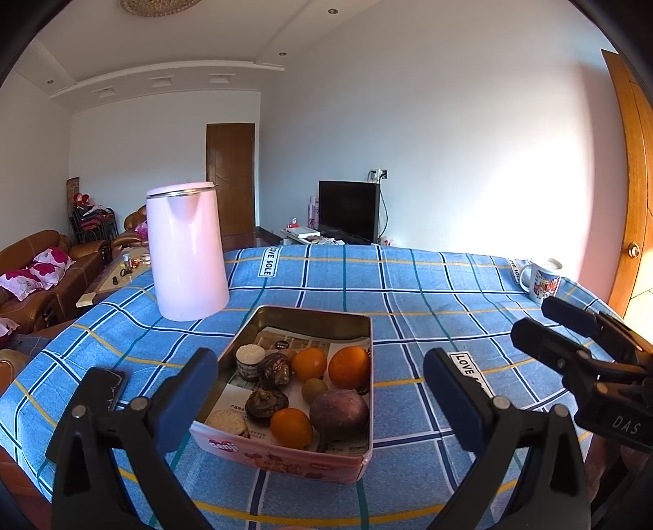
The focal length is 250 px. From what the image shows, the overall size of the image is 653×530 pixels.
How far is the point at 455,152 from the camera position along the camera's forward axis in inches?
47.23

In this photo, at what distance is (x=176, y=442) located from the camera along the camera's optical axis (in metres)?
0.06

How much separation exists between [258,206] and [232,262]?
418.2 centimetres

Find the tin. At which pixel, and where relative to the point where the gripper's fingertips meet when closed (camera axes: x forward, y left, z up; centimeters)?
[347, 465], offset (0.3, -1.9, -9.1)

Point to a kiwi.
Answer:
[313, 389]

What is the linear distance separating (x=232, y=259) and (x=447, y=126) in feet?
4.87

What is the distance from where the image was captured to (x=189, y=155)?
3360 millimetres

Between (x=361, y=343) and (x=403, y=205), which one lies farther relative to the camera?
(x=403, y=205)

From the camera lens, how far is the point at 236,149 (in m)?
3.80

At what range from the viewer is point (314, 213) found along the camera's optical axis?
249.4 cm

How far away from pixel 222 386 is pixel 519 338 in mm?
264

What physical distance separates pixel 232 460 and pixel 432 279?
48.2cm

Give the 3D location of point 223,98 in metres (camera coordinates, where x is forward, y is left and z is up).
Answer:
(3.249, 1.649, 3.116)

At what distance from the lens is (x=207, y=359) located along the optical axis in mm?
94

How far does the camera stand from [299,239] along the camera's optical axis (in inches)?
88.20

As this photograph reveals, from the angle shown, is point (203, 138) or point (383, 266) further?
point (203, 138)

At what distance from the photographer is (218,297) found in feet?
1.31

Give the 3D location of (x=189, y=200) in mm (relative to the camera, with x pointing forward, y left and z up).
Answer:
(312, 186, 113)

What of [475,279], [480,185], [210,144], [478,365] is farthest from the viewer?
[210,144]
